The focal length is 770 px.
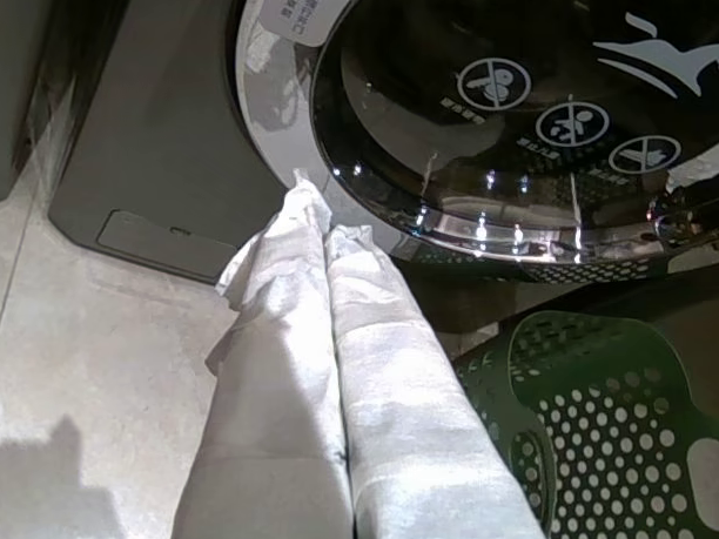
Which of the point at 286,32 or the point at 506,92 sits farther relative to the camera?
the point at 506,92

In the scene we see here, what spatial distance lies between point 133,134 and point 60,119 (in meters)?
0.336

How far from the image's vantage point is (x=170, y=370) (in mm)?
990

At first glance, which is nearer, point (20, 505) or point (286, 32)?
point (286, 32)

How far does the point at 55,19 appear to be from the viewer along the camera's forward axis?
65.5cm

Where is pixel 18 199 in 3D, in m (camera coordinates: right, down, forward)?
(-0.449, -0.094, 0.961)

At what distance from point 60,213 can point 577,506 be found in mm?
789

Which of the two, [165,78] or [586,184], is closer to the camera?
[165,78]

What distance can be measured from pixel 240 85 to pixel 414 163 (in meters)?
0.198

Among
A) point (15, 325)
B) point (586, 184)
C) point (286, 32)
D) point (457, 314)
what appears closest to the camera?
point (286, 32)

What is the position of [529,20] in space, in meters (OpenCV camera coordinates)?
(0.119, -0.179, 0.577)

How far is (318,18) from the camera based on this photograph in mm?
556

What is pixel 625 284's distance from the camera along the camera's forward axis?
1.055 meters

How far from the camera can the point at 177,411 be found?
975mm

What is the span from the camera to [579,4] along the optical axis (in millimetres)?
563

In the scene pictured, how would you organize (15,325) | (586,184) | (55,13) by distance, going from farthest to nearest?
(15,325)
(586,184)
(55,13)

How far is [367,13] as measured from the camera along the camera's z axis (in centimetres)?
57.0

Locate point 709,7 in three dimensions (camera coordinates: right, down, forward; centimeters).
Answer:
(23.6, -18.0, 56.6)

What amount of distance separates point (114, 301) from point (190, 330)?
110 millimetres

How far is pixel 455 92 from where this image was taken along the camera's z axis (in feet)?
2.144

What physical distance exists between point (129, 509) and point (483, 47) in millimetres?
664

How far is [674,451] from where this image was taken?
3.226 ft

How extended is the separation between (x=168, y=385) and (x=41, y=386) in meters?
0.162
